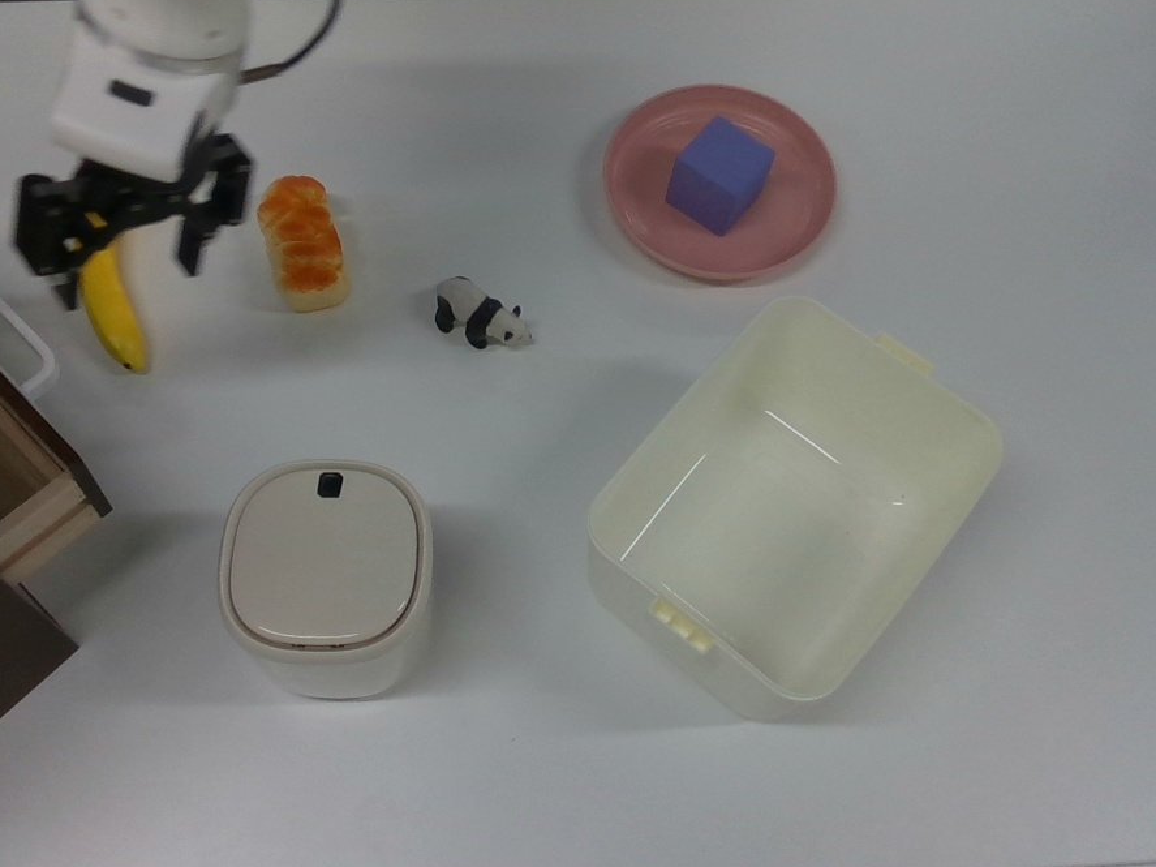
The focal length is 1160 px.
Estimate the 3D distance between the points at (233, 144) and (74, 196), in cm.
10.8
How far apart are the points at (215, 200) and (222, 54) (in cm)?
18.1
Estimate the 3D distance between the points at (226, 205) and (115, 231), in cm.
8.4
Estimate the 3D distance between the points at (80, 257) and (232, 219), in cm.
10.6
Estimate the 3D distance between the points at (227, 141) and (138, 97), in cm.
15.1
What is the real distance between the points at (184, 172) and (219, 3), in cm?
11.8
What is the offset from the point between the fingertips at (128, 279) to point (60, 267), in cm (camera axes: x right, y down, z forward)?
-2.0, 0.1, -6.4
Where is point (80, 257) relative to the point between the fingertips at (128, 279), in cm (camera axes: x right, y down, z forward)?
-0.7, -0.5, -6.7
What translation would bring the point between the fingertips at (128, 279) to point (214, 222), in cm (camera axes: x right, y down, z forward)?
6.0, -3.6, -1.2
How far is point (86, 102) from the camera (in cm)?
57.1
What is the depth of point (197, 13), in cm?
57.0
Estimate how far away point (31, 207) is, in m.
0.662
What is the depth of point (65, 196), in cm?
66.5
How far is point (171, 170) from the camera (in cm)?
58.2
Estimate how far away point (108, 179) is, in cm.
66.9
